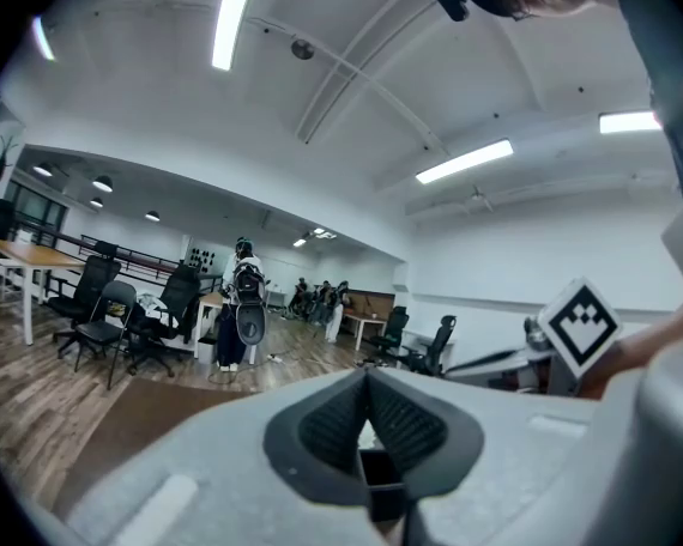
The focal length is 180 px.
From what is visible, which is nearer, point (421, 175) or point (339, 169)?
point (421, 175)

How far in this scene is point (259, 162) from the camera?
234.0cm

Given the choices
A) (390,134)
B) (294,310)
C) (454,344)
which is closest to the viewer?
(390,134)

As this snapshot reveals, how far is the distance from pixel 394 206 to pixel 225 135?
129.22 inches

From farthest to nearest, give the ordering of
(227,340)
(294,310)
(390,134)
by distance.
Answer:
(294,310) > (390,134) > (227,340)

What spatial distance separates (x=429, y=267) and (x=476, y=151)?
2.40 metres

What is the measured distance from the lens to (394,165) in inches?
111.56

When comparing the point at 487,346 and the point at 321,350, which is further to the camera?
the point at 321,350

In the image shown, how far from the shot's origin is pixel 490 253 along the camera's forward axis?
2433 millimetres

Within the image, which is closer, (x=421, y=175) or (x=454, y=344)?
(x=421, y=175)

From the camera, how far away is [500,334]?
212.1 centimetres

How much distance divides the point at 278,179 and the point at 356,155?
1.39m

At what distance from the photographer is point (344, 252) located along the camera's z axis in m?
5.90

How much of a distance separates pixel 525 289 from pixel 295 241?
579.6cm

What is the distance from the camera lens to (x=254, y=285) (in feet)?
6.43

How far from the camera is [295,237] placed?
572.7cm

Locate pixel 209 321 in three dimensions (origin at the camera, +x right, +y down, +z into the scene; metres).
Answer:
(-2.580, 0.911, 3.070)

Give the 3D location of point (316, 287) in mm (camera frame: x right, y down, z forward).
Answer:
(-813, 491, 5950)

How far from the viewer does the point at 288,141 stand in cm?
251.6

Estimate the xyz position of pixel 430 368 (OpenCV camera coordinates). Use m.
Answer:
(1.138, 1.239, 1.995)

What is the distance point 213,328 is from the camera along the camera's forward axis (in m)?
3.08

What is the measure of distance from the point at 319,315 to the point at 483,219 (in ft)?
16.18

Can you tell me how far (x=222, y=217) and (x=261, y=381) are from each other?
190.27 inches
